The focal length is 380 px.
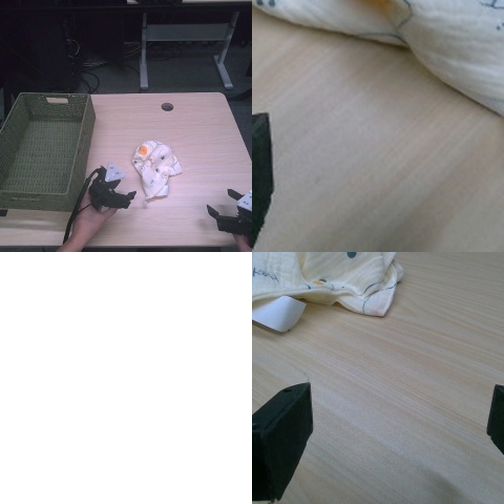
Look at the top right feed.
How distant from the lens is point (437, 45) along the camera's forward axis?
0.473 feet

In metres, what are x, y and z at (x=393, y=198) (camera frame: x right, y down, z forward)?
(0.006, 0.027, 0.143)

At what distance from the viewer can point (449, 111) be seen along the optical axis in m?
0.161

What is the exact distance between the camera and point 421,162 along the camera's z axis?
151 mm

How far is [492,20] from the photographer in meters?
0.143

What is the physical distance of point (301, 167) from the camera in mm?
146

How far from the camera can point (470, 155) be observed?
15.3 cm

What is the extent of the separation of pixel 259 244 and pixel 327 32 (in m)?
0.098

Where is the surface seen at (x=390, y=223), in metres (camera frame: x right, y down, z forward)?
(0.004, 0.036, 0.139)

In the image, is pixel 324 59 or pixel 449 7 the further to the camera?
pixel 324 59

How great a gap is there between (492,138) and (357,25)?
75 millimetres

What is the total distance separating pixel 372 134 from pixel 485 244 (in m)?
0.059

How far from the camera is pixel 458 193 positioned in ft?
0.478

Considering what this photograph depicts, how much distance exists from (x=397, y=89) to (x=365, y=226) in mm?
60

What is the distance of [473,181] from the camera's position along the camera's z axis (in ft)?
0.487

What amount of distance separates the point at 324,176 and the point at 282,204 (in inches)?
0.73

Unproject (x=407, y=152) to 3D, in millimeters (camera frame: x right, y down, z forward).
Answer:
(12, 10, 152)

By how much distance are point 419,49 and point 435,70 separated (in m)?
0.011

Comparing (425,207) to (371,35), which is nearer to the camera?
(425,207)

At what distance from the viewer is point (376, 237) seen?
137mm
